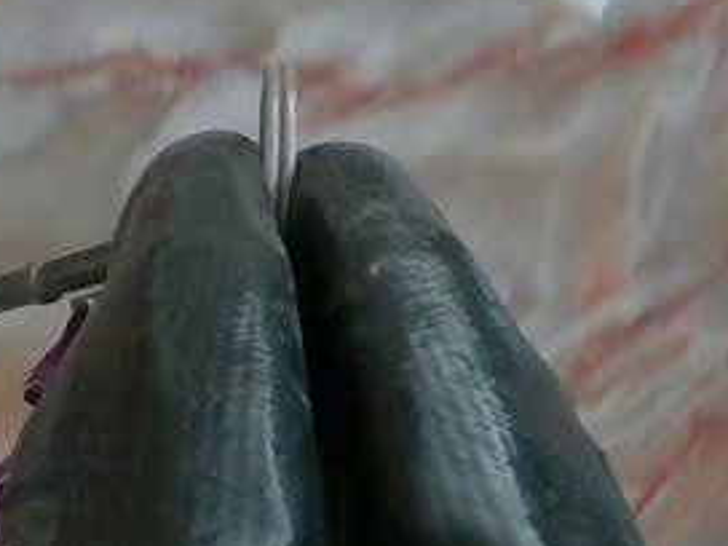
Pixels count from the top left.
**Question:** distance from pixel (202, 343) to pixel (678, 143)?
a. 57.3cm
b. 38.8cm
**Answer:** b.

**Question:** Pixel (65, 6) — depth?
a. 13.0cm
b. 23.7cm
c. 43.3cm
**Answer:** b.

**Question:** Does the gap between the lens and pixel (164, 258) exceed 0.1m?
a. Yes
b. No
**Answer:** b.

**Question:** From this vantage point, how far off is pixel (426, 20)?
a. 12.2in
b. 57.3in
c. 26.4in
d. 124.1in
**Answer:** a.

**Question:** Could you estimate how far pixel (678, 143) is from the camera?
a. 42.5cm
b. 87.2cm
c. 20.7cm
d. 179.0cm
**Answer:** a.

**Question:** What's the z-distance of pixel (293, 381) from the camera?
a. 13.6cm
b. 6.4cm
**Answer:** b.

